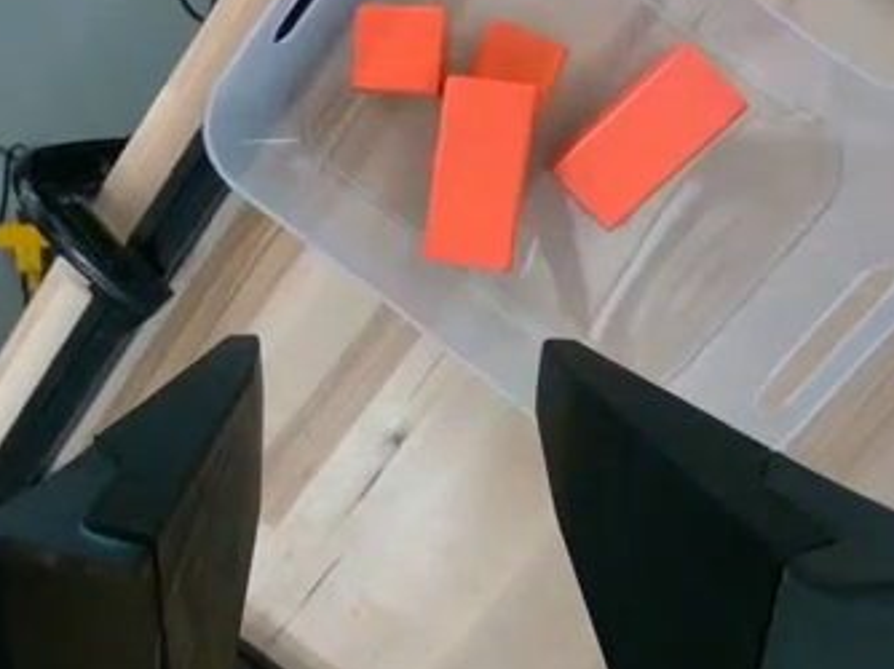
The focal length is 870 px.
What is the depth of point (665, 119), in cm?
28.4
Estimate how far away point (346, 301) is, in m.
0.343
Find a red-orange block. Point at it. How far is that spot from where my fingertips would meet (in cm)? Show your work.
Where the fingertips would meet: at (426, 384), depth ≈ 11.0 cm
Red-orange block: at (675, 108), depth ≈ 28.2 cm
Ahead = object depth - fingertip depth = 28.2 - 11.0 = 17.2 cm
Right of the fingertips ≈ 9.8 cm
Down from the fingertips ≈ -6.0 cm
Distance = √(ahead² + right² + down²) = √(17.2² + 9.8² + (-6.0)²) = 20.7 cm
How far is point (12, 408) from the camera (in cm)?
36.3
